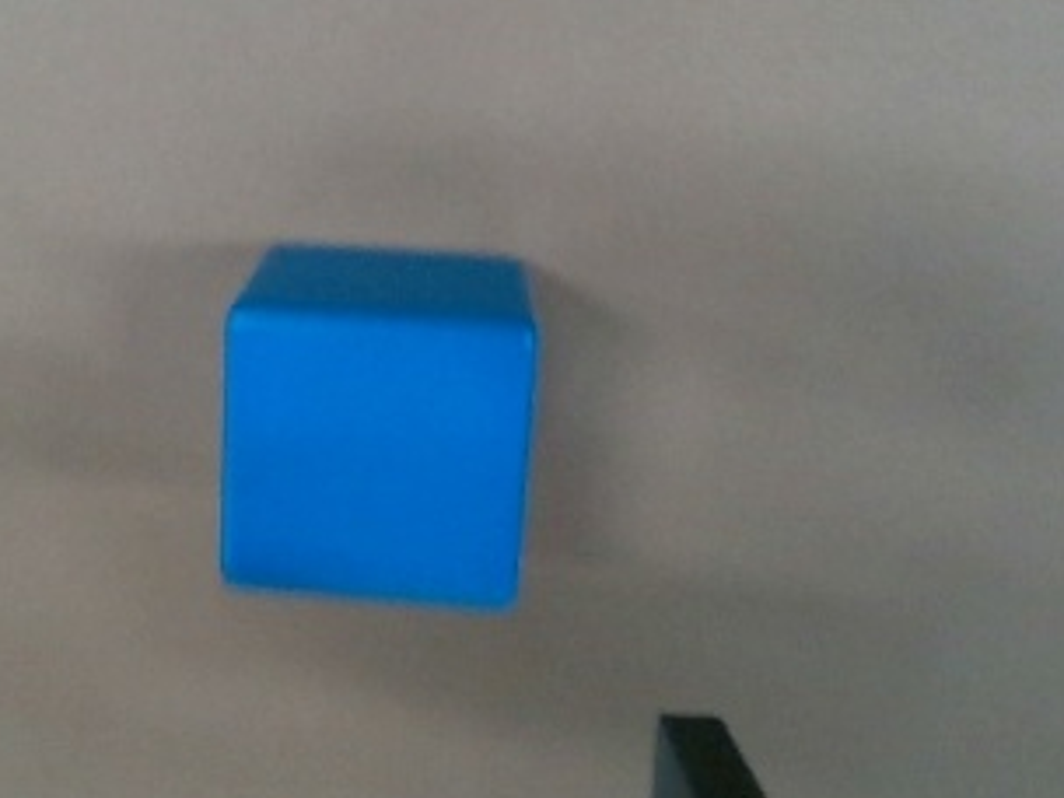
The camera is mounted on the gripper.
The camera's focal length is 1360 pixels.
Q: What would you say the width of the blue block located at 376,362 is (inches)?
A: 1.9 inches
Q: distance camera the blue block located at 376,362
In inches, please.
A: 8.6 inches
